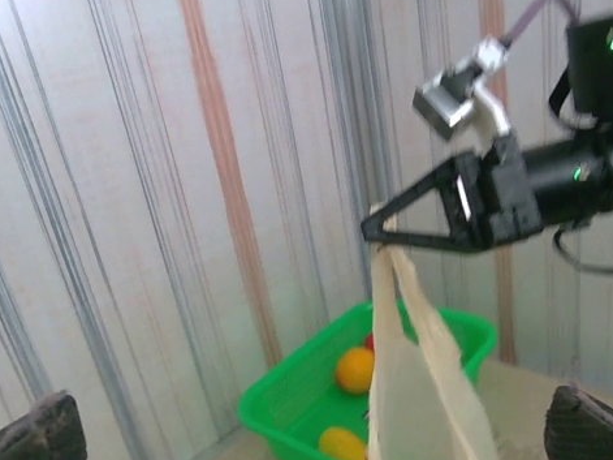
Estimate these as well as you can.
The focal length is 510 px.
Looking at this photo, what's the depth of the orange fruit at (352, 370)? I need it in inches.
Maybe 31.8 inches.
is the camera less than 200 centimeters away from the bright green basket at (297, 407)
yes
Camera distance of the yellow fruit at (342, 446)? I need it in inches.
Its depth is about 26.0 inches.
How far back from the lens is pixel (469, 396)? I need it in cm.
Roughly 39.5 centimeters from the viewpoint.
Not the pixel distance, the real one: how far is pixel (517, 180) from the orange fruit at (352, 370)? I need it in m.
About 0.571 meters, straight-line.
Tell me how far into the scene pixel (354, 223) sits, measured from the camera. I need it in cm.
Depth: 99.5 centimeters.
